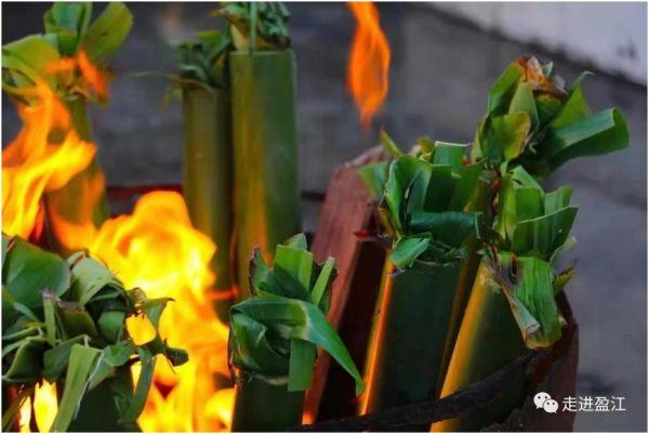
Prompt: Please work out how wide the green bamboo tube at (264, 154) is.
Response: about 6.4 centimetres

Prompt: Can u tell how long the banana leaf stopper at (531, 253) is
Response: about 14.0 centimetres

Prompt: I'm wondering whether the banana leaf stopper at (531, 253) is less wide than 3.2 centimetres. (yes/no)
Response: no

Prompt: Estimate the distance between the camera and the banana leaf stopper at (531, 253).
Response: about 98.7 centimetres

